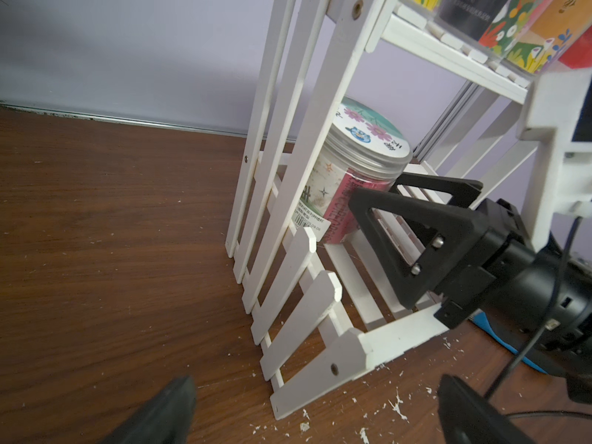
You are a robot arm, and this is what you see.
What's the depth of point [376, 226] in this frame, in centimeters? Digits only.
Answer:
16.9
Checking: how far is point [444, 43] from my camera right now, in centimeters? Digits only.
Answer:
13.2
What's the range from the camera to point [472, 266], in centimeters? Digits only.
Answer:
13.2
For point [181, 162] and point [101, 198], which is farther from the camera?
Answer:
point [181, 162]
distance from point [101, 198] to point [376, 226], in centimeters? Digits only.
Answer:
34.2
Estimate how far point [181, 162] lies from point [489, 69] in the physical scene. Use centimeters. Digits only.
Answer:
40.3
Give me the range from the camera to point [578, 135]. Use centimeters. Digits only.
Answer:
12.1
